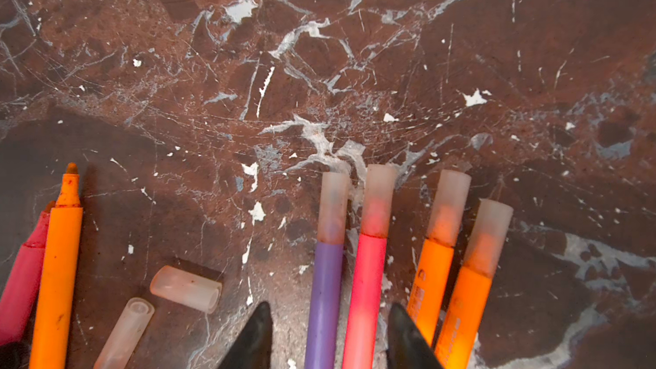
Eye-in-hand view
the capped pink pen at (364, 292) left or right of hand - Right
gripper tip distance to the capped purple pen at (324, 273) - 6.4 cm
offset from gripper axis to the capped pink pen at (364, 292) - Right 2.1 cm, then down 4.3 cm
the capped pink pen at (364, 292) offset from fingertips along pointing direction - 4.3 cm
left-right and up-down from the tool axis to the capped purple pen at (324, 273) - Right 0.1 cm, then down 3.9 cm
